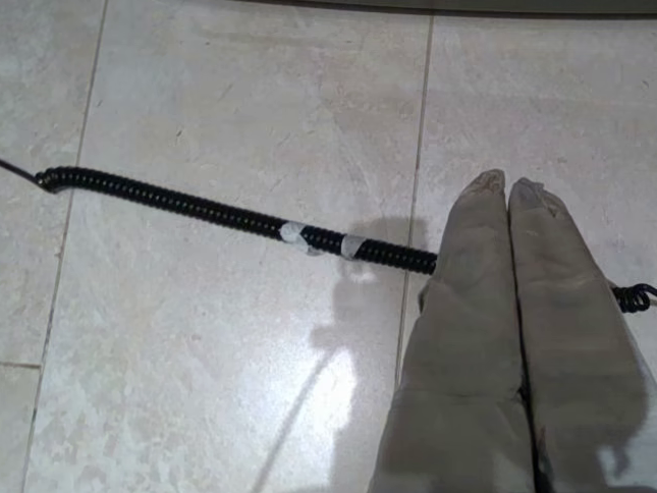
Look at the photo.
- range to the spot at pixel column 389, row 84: 673mm
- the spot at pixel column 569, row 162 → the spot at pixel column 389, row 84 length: 195mm
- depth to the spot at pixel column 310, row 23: 693mm
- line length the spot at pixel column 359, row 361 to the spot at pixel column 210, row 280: 162mm
